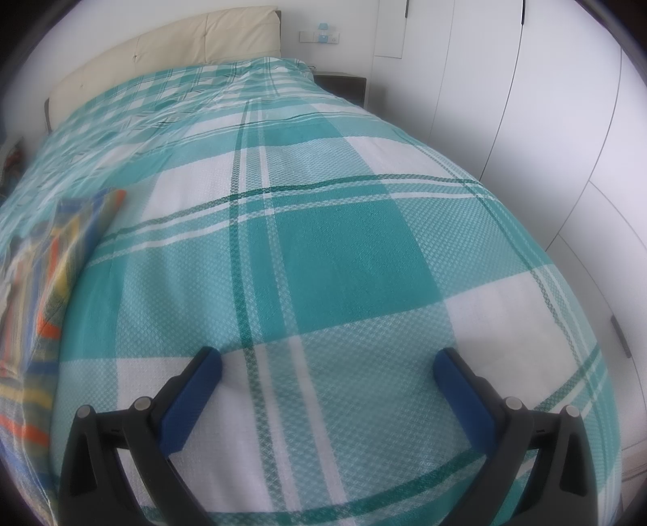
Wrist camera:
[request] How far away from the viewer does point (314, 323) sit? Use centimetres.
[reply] about 9.9 centimetres
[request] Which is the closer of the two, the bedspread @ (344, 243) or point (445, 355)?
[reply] point (445, 355)
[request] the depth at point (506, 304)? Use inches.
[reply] about 4.1 inches
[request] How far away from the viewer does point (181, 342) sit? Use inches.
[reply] about 3.7 inches
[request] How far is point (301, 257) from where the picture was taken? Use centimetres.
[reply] about 11.7 centimetres
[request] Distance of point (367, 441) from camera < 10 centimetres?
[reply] yes
